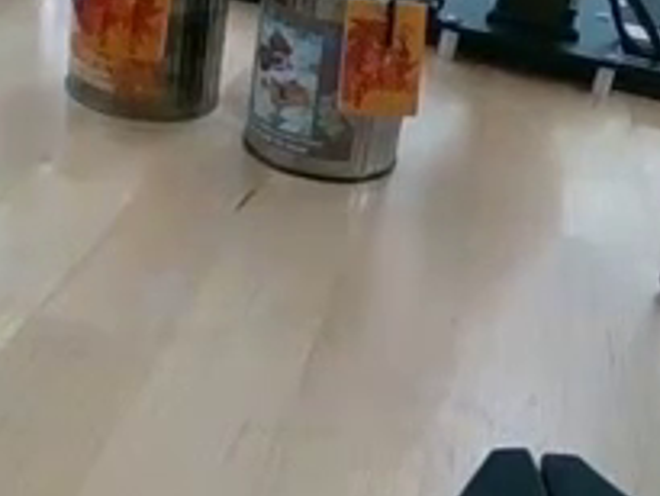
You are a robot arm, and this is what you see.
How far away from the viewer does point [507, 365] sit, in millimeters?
385 mm
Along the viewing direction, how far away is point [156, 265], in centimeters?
41.0 cm
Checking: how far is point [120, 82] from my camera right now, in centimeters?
52.1 cm
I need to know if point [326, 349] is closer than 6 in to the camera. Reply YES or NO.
NO
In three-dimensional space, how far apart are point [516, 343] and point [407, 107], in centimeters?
13.8 cm
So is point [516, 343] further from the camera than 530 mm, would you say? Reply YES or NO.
NO
